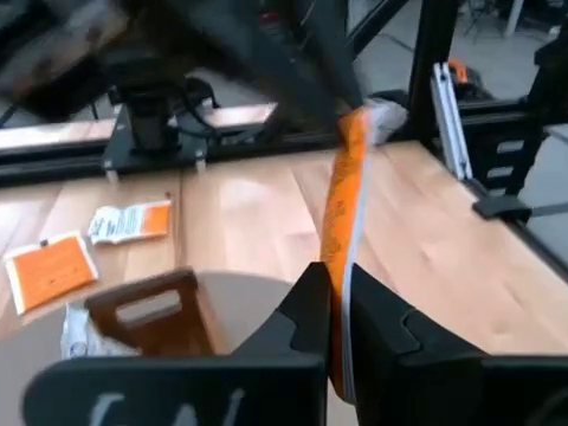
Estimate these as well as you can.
Q: Now determine: the spot at pixel (x=116, y=260) or the orange-and-white sachet at (x=341, y=225), which is farther from the camera?
A: The spot at pixel (x=116, y=260), it's more distant.
Q: What is the true 3D distance from the orange-and-white sachet at (x=341, y=225) to the spot at pixel (x=495, y=232)?
A: Somewhere around 35 centimetres.
Q: Please give distance of the spot at pixel (x=161, y=65) from the spot at pixel (x=90, y=202).
A: ~35 centimetres
Q: Find the distance between the spot at pixel (x=189, y=296) and the spot at pixel (x=456, y=234).
A: My estimate is 27 centimetres.
Q: Of the spot at pixel (x=495, y=232) and the spot at pixel (x=161, y=65), which lies nearer to the camera?
A: the spot at pixel (x=161, y=65)
